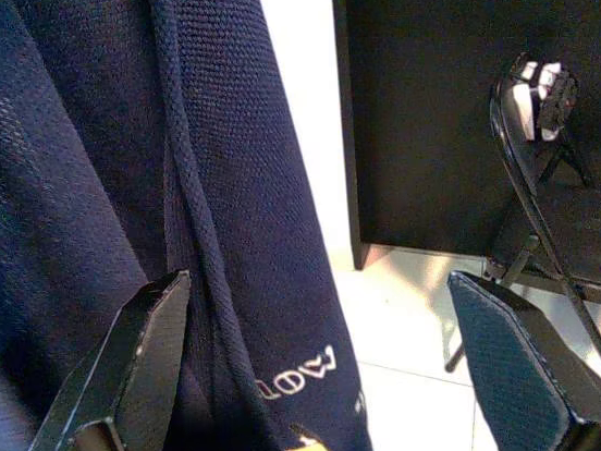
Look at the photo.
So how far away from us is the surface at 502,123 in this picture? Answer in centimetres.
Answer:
78.5 cm
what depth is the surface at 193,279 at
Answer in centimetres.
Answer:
11.1 cm
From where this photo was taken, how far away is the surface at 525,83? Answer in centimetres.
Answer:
86.8 cm
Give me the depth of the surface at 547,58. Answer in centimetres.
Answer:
93.9 cm
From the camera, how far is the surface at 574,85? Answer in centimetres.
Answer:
92.2 cm
